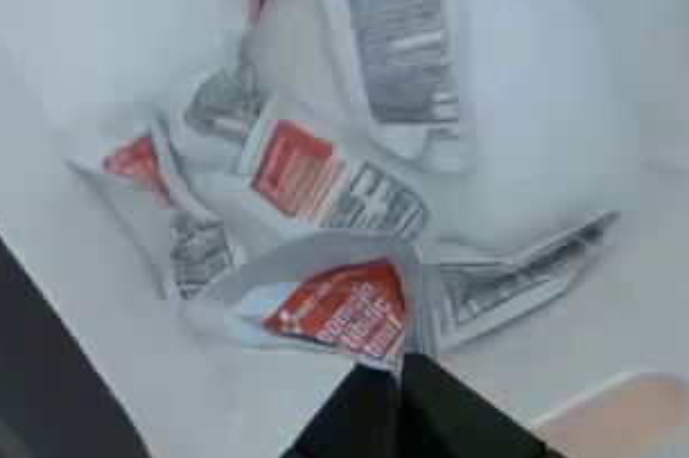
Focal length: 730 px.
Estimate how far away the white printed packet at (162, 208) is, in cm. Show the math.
True span: about 4.5 cm
Edge pixels: (104, 126), (212, 279)
Span in pixels = sqrt((212 - 104)^2 + (279 - 126)^2) = 187 px
Distance = focal length * true span / span in pixels = 730 * 4.5 / 187 = 17.6 cm
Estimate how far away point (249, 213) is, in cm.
17.8
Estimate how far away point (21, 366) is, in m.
0.195
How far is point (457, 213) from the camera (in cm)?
18.5
